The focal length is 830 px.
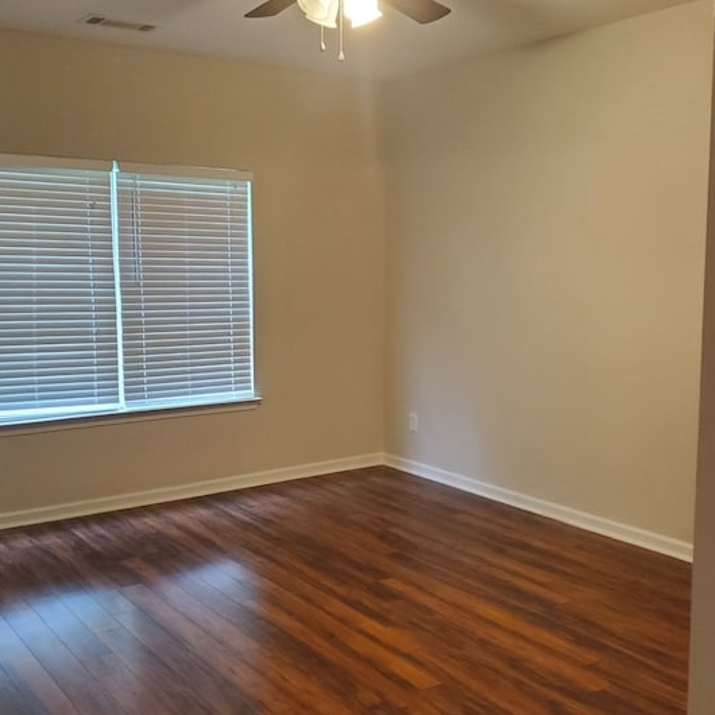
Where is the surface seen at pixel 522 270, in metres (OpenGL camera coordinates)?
(0.90, 0.47, -4.56)

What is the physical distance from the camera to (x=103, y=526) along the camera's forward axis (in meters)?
4.33

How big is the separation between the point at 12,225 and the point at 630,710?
3.56 m

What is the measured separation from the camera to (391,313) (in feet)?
18.2

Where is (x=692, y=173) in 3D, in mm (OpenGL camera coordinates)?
(1474, 808, -3699)

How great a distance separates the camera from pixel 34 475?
4.36 m

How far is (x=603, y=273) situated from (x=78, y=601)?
287 centimetres

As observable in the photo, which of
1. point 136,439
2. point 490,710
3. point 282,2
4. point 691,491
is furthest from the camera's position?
point 136,439

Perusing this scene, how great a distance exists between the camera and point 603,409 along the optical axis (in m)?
4.19

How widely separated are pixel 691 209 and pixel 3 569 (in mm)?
3486

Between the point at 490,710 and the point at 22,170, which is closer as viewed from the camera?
the point at 490,710

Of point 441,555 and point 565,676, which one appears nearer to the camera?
point 565,676

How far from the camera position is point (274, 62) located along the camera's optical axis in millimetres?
4900

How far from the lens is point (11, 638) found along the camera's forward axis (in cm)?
299

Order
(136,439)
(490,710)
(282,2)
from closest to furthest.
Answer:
(490,710), (282,2), (136,439)

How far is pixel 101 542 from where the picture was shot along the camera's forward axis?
160 inches

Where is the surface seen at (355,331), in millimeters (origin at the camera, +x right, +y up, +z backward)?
(-14, 174, -5511)

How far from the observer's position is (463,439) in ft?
16.5

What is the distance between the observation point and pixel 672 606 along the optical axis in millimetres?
3283

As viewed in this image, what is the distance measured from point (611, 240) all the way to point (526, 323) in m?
0.69

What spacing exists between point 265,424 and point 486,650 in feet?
8.44

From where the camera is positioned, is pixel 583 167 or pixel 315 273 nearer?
pixel 583 167

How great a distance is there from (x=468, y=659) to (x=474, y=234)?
269 centimetres
